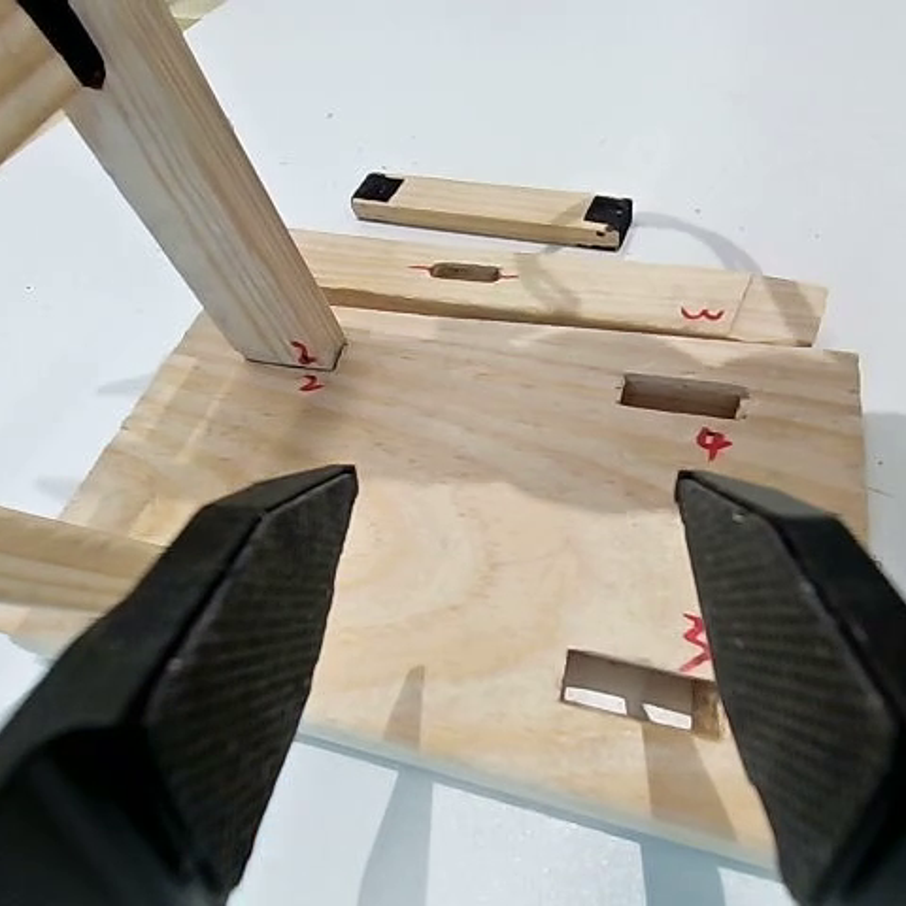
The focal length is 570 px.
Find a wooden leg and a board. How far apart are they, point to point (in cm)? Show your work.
Wooden leg: at (157, 131), depth ≈ 14.4 cm
Board: at (514, 580), depth ≈ 15.2 cm
Gap across the image ≈ 14.6 cm
Depth gap = 15.2 - 14.4 = 0.8 cm
Total distance = √(gap across the image² + depth gap²) = √(14.6² + 0.8²) = 14.6 cm
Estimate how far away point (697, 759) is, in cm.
12.8
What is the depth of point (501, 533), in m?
0.16
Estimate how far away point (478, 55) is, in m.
0.38
